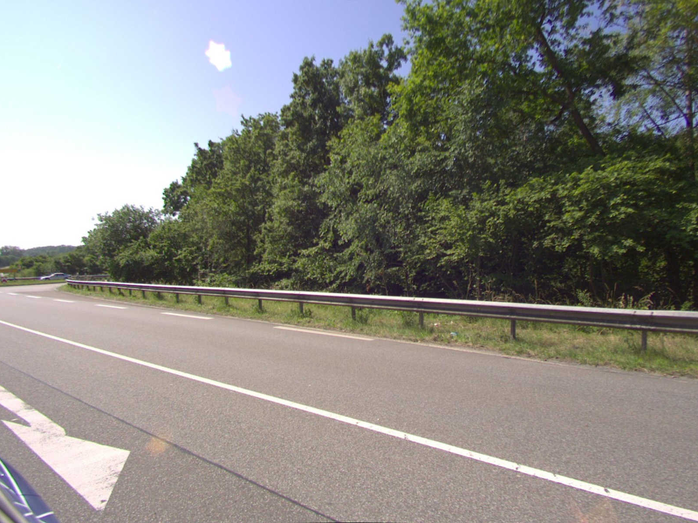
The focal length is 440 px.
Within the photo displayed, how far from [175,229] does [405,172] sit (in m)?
38.4

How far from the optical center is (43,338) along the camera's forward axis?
9574 millimetres

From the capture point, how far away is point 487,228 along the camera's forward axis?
12694 mm

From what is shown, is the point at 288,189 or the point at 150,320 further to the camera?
the point at 288,189

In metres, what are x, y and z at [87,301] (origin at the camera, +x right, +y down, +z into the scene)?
(-12.69, 1.91, 21.28)

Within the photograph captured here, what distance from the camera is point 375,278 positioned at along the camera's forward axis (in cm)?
1803

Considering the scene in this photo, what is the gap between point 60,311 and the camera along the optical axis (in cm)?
1594

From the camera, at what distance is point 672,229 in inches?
456

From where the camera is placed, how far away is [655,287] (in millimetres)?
12881

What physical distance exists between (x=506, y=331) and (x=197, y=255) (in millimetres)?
40006

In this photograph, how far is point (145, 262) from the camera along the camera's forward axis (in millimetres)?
45622

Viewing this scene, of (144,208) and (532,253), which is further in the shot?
(144,208)

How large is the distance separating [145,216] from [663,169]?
4995cm

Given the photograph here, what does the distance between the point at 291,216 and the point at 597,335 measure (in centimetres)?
1875

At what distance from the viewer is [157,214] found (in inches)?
2079

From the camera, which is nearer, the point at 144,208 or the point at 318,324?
the point at 318,324

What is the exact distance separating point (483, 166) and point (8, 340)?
13704 millimetres

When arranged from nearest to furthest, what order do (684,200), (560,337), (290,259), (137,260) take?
(560,337) < (684,200) < (290,259) < (137,260)

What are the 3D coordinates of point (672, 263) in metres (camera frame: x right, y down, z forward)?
(10.07, 0.07, 13.43)

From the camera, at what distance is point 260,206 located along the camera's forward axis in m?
36.2

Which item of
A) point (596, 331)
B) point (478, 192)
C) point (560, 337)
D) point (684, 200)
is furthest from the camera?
point (478, 192)

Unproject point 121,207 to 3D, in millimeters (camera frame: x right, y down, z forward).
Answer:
(-26164, -6103, 50527)

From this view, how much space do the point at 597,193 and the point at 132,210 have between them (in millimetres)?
51537
